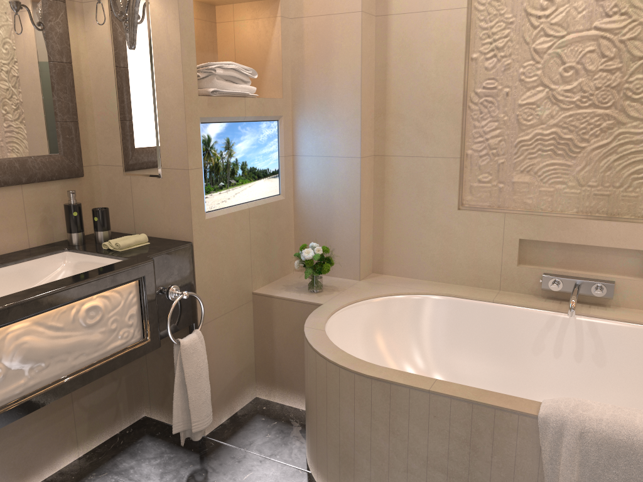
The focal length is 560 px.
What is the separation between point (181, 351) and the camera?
2065 millimetres

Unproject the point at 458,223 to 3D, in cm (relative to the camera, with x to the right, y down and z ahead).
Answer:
(64, -8, 259)

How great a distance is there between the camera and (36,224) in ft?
6.97

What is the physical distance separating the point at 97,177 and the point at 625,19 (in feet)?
7.23

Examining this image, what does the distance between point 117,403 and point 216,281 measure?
686 millimetres

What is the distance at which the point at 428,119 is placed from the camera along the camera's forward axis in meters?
2.56

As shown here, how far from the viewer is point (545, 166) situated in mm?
2387

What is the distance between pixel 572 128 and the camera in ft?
7.58

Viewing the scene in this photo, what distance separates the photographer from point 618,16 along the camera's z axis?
216cm

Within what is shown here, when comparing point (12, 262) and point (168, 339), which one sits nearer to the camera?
point (12, 262)

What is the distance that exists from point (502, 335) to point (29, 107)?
208 centimetres

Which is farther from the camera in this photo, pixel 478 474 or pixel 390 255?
pixel 390 255

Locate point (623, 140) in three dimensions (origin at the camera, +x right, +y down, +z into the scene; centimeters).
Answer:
(121, -40, 223)

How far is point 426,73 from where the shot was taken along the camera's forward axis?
2.52m

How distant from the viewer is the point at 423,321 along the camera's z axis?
8.32 ft

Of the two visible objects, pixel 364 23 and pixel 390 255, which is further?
pixel 390 255

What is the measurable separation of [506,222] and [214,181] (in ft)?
4.24

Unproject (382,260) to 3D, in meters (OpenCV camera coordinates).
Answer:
(0.31, 0.10, 2.82)

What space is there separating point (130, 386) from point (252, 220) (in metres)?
0.90

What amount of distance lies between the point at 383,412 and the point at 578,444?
0.57 m

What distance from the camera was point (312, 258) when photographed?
2527 millimetres

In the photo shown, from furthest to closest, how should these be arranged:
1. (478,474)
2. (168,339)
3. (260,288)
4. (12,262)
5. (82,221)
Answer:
(260,288)
(168,339)
(82,221)
(12,262)
(478,474)

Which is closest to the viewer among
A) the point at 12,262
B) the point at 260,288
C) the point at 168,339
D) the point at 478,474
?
the point at 478,474
